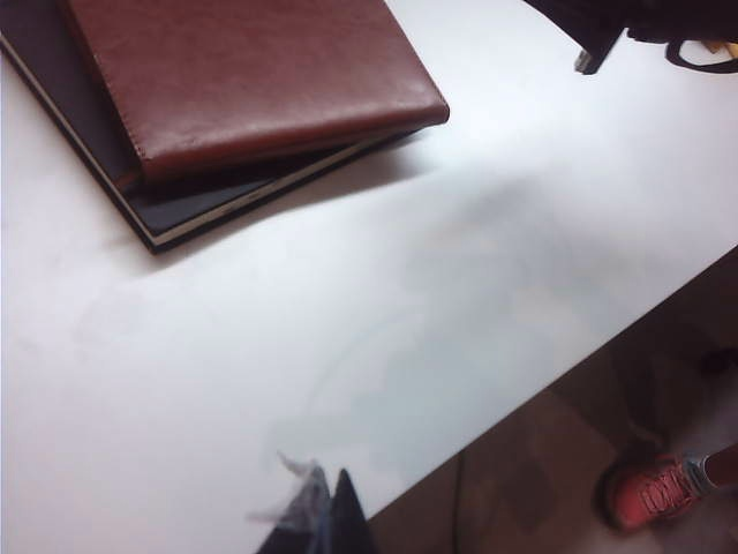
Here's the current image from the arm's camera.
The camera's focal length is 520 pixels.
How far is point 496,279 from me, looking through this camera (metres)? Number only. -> 0.391
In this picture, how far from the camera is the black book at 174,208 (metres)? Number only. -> 0.287
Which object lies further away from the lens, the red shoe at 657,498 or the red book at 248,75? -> red shoe
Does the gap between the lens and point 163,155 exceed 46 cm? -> nope
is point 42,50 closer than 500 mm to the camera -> yep
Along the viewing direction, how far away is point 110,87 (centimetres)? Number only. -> 28.0
